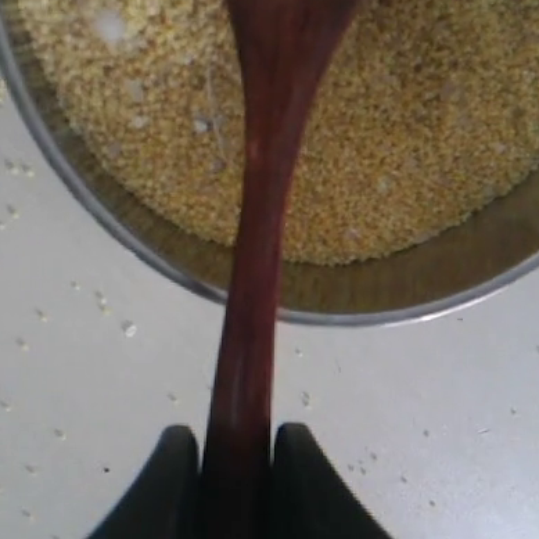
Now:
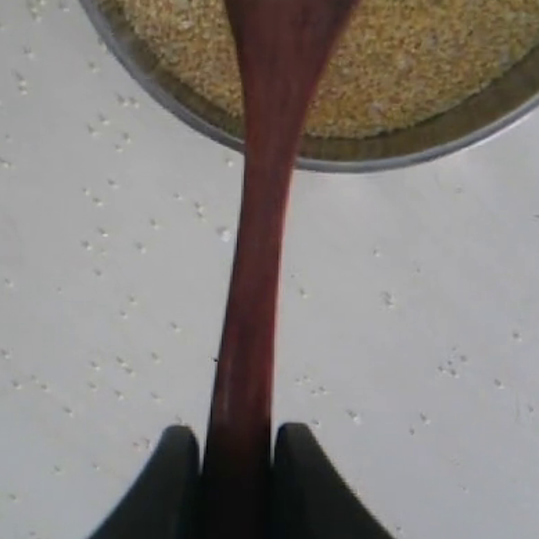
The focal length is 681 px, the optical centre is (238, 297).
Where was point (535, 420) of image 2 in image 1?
[433, 513]
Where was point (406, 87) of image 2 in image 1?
[384, 213]
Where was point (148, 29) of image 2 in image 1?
[89, 123]
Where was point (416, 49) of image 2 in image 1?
[397, 170]
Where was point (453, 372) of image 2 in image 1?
[363, 470]
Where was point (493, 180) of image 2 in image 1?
hidden
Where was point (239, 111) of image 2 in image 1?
[195, 229]
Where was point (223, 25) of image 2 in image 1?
[185, 125]
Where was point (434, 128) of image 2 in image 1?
[415, 264]
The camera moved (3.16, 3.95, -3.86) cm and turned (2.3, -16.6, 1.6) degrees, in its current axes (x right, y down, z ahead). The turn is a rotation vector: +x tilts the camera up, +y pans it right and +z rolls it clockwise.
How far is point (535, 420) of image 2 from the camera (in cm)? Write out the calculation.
Same point in image 1: (433, 513)
Lens distortion: small
Without the rotation = (433, 513) rotated by (-2.3, 16.6, -1.6) degrees = (686, 568)
Disparity in x = 686 - 535 = 151 px
Pixels from centre = 686 - 238 = 448 px
Depth = (focal length * move right - pixels from centre * move ahead) / disparity = (681 * 3.16 - 448 * (-3.86)) / 151 = (2151.96 - (-1729.28)) / 151 = 3881.24 / 151 = 25.7 cm
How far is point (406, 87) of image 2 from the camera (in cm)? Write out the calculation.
Same point in image 1: (384, 213)
Lens distortion: small
Without the rotation = (384, 213) rotated by (-2.3, 16.6, -1.6) degrees = (607, 225)
Disparity in x = 607 - 406 = 201 px
Pixels from centre = 607 - 238 = 369 px
Depth = (focal length * move right - pixels from centre * move ahead) / disparity = (681 * 3.16 - 369 * (-3.86)) / 201 = (2151.96 - (-1424.34)) / 201 = 3576.3 / 201 = 17.8 cm
